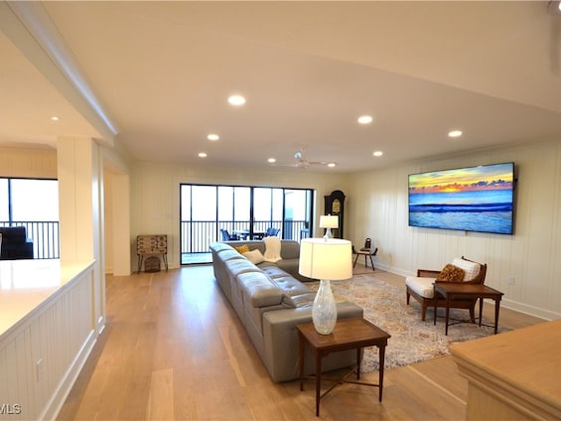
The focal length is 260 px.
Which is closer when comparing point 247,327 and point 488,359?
point 488,359

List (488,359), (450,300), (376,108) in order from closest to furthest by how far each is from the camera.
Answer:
(488,359) → (376,108) → (450,300)

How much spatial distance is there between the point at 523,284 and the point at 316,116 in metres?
3.96

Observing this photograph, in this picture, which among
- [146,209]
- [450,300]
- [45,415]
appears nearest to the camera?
[45,415]

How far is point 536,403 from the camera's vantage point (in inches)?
19.1

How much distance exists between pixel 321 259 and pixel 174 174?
16.7ft

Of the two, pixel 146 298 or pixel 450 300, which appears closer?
pixel 450 300

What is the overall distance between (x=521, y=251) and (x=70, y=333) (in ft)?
18.3

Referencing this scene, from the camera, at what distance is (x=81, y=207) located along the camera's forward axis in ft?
8.66

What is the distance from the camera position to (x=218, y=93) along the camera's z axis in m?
2.17

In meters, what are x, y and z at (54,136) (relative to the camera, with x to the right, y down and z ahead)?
(-2.36, -0.77, 2.66)

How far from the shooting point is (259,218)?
7.91 m

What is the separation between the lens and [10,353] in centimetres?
135

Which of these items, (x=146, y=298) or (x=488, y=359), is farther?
(x=146, y=298)

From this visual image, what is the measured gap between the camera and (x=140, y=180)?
19.0 ft

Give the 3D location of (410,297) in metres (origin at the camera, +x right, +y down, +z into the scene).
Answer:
(2.14, 1.43, 4.47)

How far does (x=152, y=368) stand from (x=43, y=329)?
3.30 feet

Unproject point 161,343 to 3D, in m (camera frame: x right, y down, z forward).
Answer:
(-1.28, 1.41, 2.78)

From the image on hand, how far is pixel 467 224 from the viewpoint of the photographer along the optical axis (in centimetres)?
453

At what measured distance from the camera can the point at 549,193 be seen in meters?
3.75

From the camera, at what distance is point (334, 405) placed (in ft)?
6.57

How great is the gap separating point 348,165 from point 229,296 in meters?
3.91

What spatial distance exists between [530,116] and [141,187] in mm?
6438
